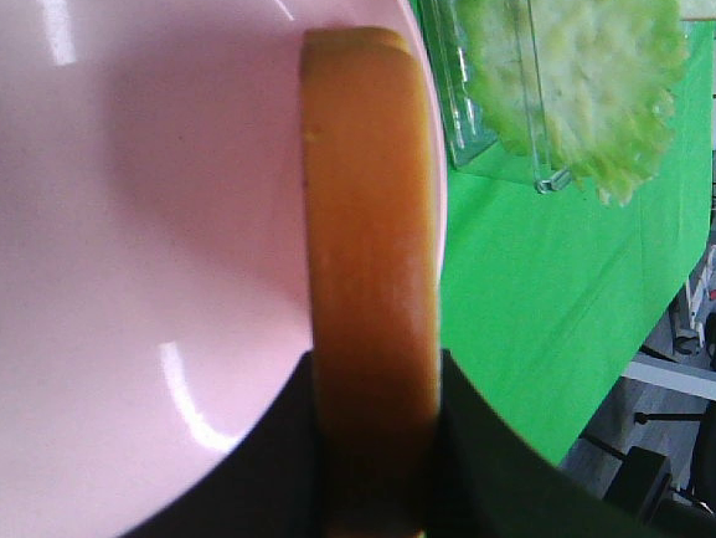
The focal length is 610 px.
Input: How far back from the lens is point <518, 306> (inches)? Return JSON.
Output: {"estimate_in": 13.4}
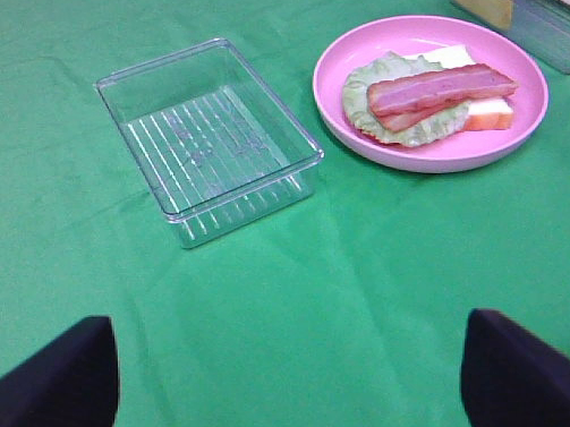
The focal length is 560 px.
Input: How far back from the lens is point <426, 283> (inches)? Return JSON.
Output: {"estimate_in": 16.2}
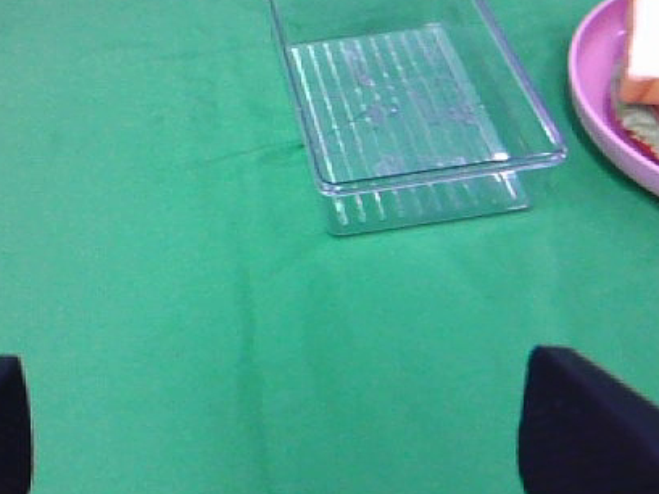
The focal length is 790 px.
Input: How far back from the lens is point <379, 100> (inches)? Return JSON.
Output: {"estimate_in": 20.2}
